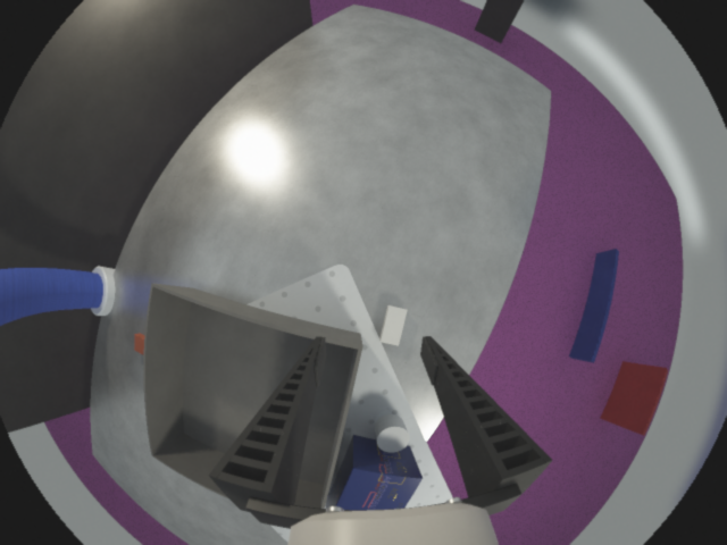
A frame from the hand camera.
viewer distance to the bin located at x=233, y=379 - 26.0 centimetres.
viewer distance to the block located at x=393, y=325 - 26.7 centimetres.
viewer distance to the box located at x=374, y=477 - 18.8 centimetres.
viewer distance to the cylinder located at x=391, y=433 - 23.1 centimetres.
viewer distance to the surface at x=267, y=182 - 29.7 centimetres.
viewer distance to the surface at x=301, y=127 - 30.9 centimetres.
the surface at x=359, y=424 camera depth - 26.3 centimetres.
